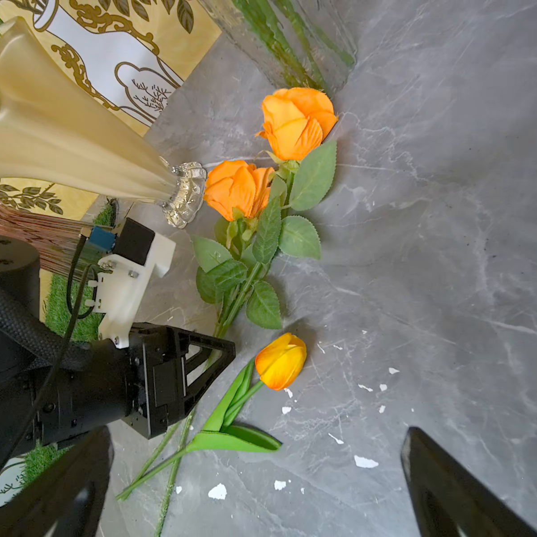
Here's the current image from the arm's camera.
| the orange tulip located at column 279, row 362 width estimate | 1.7 inches. |
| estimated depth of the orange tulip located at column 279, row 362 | 9.4 inches. |
